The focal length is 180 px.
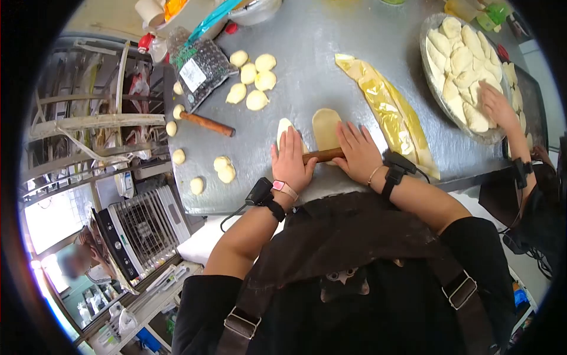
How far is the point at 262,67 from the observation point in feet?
1.429

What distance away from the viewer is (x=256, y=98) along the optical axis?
1.519ft

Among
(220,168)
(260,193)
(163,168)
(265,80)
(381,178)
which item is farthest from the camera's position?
(163,168)

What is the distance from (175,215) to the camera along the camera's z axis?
1266mm

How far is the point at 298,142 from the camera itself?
1.440 feet

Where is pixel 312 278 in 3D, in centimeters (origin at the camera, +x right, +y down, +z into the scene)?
(1.6, 10.0, 16.2)

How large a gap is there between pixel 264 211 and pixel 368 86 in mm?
382

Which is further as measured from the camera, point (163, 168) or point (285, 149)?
point (163, 168)

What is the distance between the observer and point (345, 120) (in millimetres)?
437

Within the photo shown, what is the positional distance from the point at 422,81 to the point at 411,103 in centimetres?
8.4

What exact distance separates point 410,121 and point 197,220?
1.718m

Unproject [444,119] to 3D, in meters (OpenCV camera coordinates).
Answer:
(0.418, -0.164, 0.366)

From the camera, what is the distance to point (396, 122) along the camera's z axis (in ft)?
1.230

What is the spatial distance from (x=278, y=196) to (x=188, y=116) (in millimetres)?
429

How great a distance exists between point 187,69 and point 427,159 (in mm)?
718

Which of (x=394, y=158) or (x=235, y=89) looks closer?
(x=394, y=158)

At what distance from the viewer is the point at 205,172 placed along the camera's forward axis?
56.7cm

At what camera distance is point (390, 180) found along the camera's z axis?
348 millimetres

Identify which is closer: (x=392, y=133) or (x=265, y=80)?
(x=392, y=133)

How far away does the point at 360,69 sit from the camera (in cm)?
37.4

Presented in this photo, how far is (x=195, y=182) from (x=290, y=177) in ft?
1.223

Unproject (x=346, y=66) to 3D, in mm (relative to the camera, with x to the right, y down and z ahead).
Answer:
(128, -282, 391)

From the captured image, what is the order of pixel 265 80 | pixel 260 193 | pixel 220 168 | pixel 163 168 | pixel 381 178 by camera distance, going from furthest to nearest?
pixel 163 168 > pixel 220 168 > pixel 265 80 > pixel 260 193 > pixel 381 178
